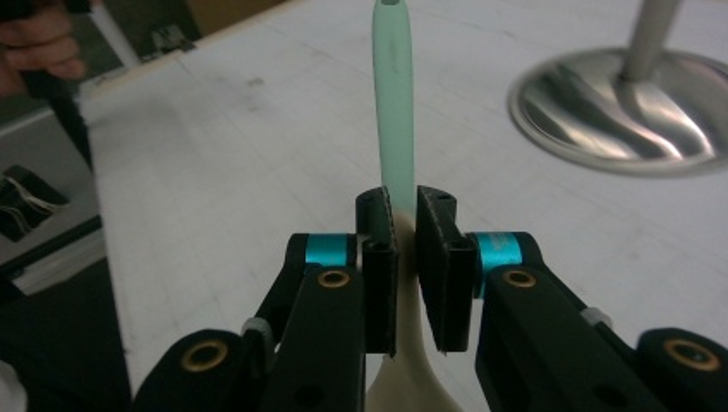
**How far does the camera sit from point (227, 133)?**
Looks like 32.8 cm.

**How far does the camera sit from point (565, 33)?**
Looks like 32.6 cm.

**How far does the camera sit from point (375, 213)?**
Looks like 9.3 cm.

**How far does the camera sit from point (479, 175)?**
Looks like 22.9 cm.

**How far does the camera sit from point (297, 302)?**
Looks like 6.3 cm.

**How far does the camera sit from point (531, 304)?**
Looks like 6.2 cm.

